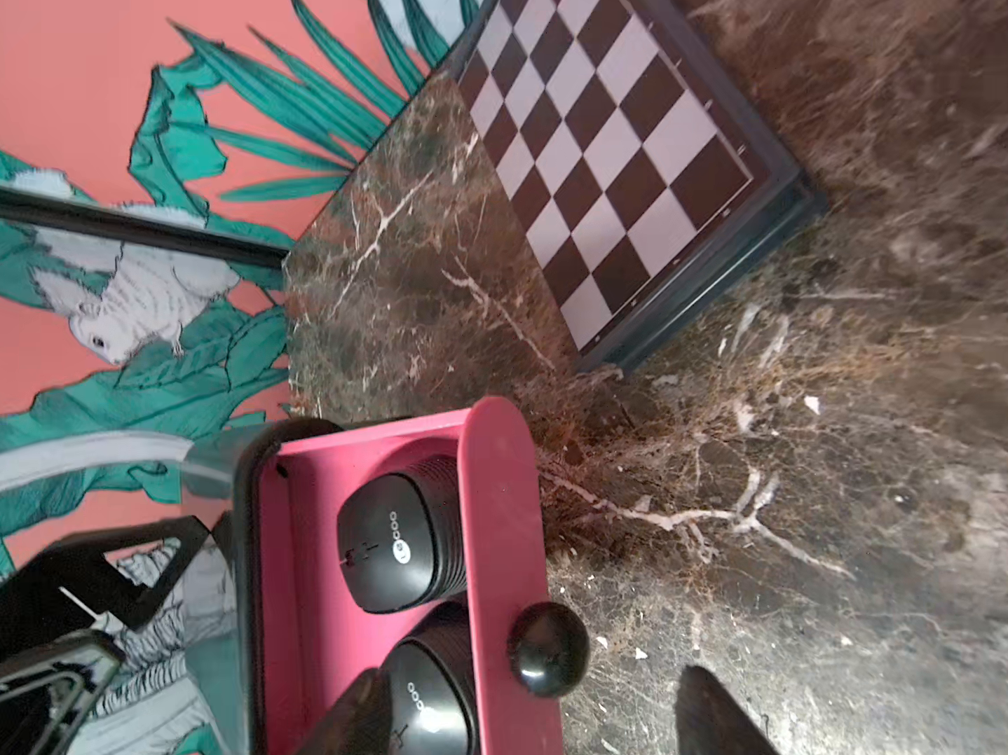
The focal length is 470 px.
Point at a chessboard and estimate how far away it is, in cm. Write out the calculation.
Location: (626, 164)
Edges: (511, 202), (686, 50)
Apparent span = √((686 - 511)² + (202 - 50)²) = 232 px
Actual span ≈ 12.0 cm
Distance = focal length · actual span / apparent span = 470 · 12.0 / 232 = 24.3 cm
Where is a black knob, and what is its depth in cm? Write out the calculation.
Location: (546, 643)
Edges: (507, 649), (589, 649)
Apparent span = 589 - 507 = 82 px
Actual span ≈ 2.9 cm
Distance = focal length · actual span / apparent span = 470 · 2.9 / 82 = 16.6 cm
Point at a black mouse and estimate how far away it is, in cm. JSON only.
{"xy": [430, 663], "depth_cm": 19.0}
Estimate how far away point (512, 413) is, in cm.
18.9
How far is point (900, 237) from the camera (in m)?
0.188
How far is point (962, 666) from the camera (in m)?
0.176
